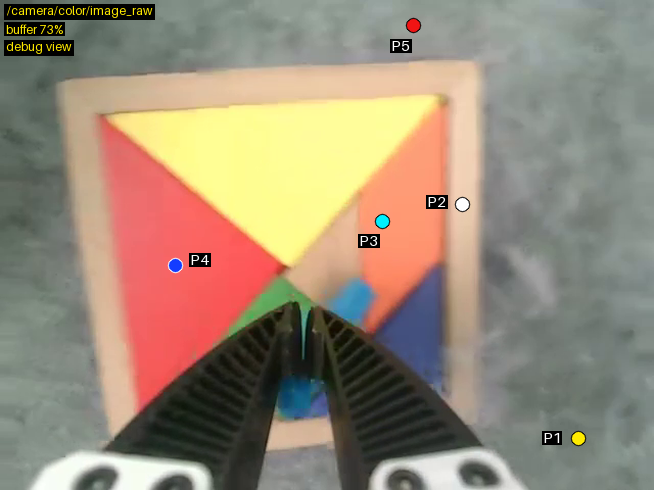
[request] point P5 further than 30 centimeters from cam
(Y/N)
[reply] N
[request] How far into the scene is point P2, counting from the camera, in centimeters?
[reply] 15.3 centimeters
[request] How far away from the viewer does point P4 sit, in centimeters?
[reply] 14.7 centimeters
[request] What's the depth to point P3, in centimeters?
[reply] 15.1 centimeters
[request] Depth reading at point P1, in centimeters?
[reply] 17.7 centimeters
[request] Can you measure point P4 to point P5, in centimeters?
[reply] 10.7 centimeters
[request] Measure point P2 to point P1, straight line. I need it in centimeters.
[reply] 10.5 centimeters
